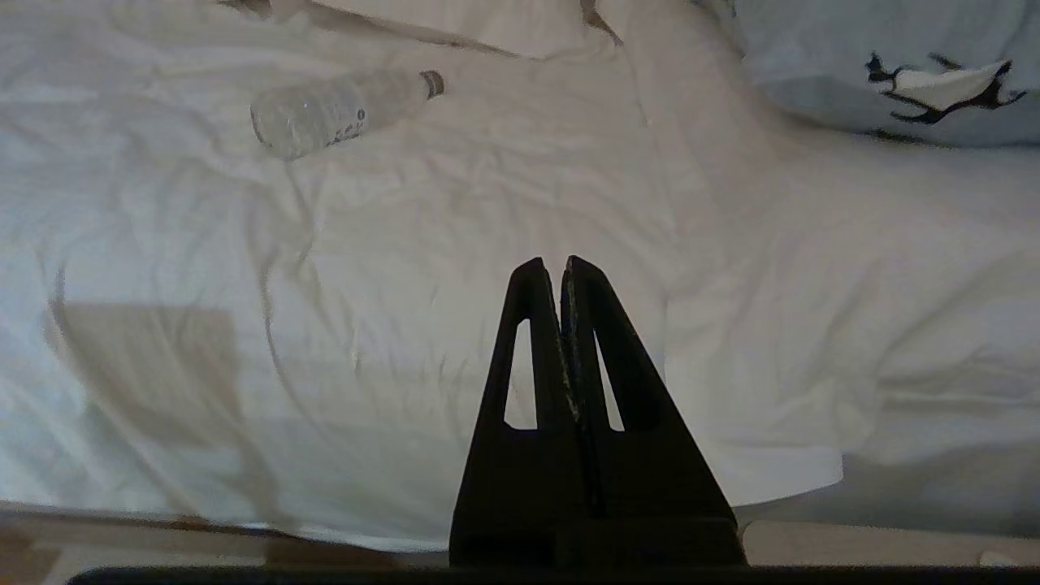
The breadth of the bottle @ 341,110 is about 7 cm.
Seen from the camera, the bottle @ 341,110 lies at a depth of 52 cm.
